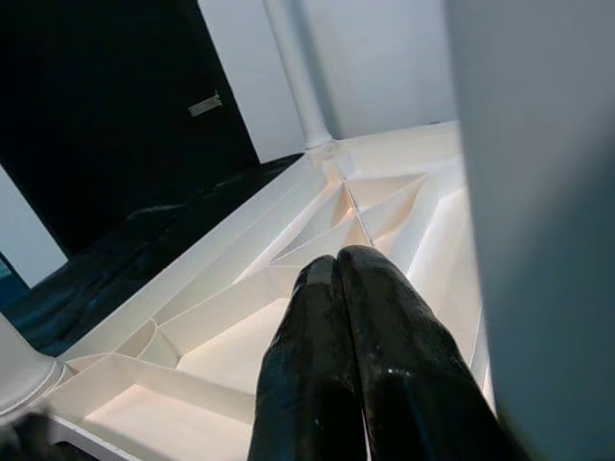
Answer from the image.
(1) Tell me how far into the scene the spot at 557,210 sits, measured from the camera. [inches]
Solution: 3.1
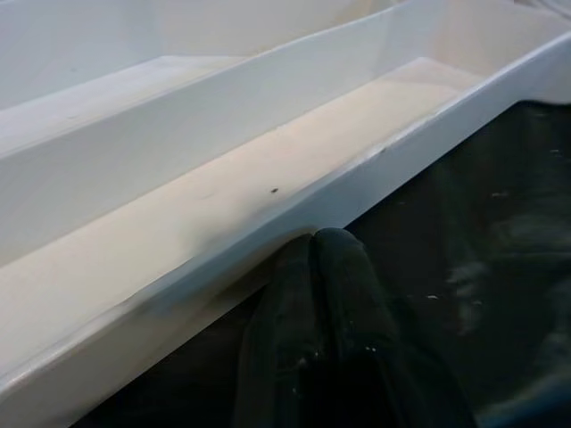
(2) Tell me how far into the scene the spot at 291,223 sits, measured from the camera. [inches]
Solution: 3.3
